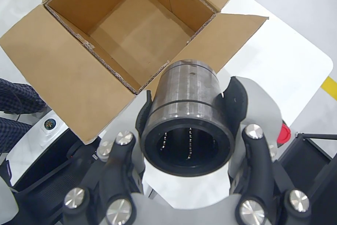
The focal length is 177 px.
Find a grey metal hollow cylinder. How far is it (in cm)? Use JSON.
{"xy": [186, 111], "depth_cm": 8.8}
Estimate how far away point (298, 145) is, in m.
0.922
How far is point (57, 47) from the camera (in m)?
0.336
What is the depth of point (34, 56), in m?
0.329
